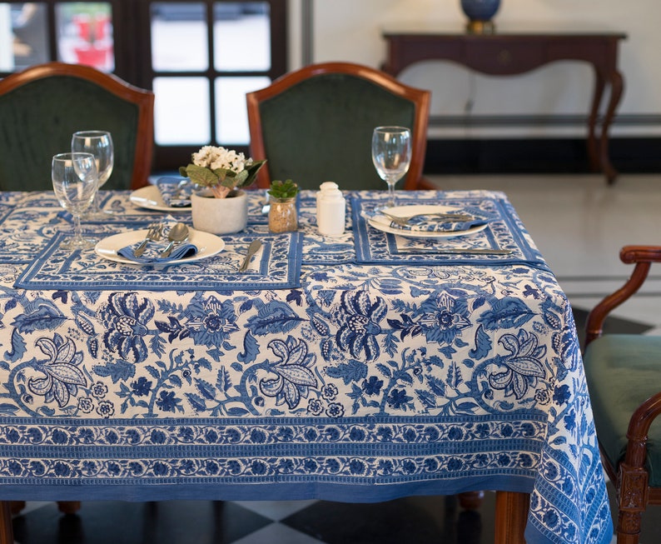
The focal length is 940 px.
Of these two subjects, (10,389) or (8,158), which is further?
(8,158)

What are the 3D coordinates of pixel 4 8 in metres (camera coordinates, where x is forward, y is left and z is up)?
(4.88, 1.70, 1.37)

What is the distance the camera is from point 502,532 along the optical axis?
1536 mm

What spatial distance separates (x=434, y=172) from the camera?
521 centimetres

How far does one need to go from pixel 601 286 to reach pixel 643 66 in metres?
2.24

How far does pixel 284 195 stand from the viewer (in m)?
1.69

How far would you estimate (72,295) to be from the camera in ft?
4.57

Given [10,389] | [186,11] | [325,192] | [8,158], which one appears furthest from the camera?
[186,11]

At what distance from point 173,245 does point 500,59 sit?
3.48 m

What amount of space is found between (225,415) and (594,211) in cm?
336

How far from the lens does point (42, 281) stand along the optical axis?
1426 mm

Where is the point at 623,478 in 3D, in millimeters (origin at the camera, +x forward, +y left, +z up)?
(1470, -459, -324)

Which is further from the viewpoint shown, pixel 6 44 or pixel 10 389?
pixel 6 44

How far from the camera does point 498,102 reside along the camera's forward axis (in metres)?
5.18

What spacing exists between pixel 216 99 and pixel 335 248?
361 centimetres

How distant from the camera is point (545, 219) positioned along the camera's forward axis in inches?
169

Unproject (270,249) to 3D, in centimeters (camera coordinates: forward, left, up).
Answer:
(160, 10, 4)

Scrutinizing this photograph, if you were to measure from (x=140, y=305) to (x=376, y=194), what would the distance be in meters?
0.77

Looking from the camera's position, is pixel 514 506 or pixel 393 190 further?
pixel 393 190

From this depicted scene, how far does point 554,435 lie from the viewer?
1.36 m

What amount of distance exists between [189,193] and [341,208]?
39cm

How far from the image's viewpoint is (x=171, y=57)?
5000 millimetres

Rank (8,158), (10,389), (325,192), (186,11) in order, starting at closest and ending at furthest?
(10,389) → (325,192) → (8,158) → (186,11)
